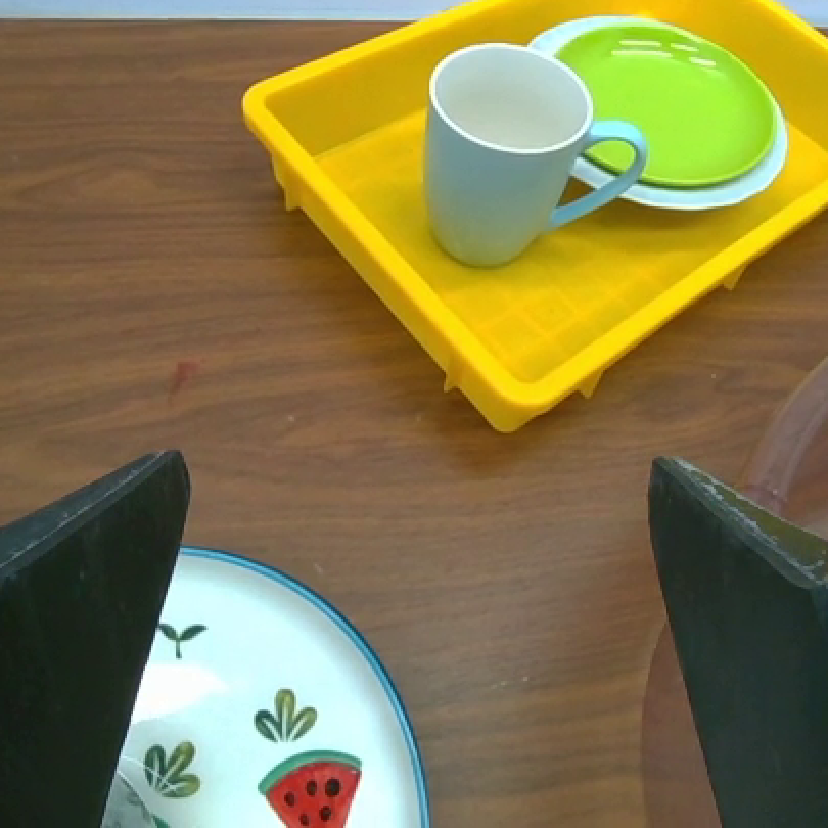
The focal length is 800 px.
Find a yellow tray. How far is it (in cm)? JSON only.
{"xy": [524, 336], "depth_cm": 44.8}
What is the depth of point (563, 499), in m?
0.40
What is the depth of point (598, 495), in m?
0.40
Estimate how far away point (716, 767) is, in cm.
11.1
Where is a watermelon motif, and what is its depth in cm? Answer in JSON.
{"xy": [307, 788], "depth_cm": 28.0}
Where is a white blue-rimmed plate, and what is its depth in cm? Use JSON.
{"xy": [270, 724], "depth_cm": 28.8}
